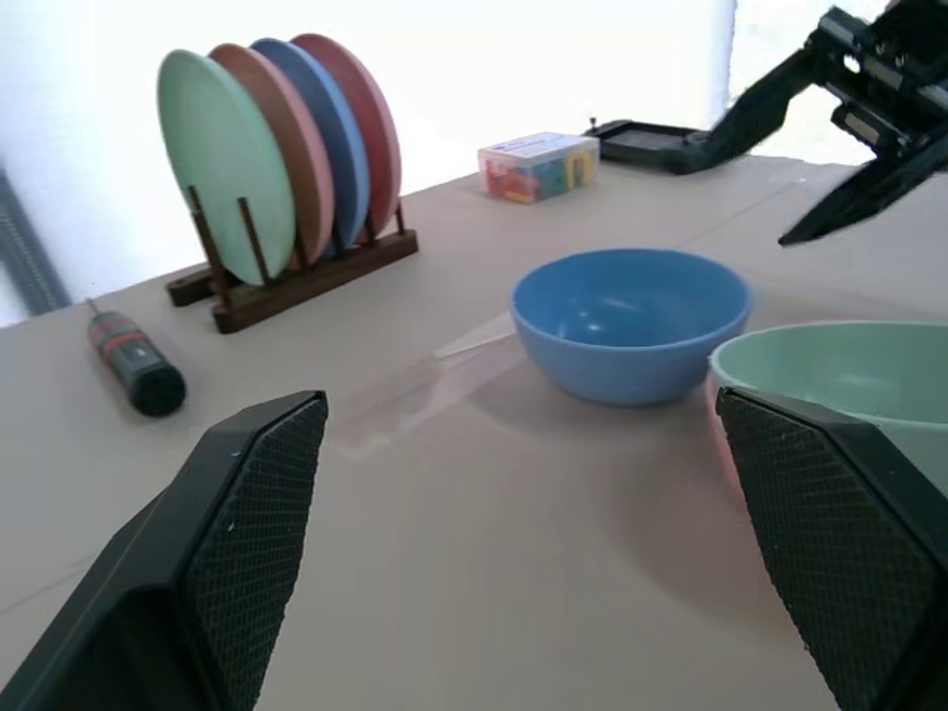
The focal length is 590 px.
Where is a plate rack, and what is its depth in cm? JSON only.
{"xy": [291, 276], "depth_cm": 51.4}
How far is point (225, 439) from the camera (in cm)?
7.6
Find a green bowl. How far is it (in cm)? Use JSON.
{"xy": [837, 378], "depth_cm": 27.7}
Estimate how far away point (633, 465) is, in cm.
28.7
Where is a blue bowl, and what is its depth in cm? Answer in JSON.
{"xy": [630, 320], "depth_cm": 38.0}
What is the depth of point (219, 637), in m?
0.06
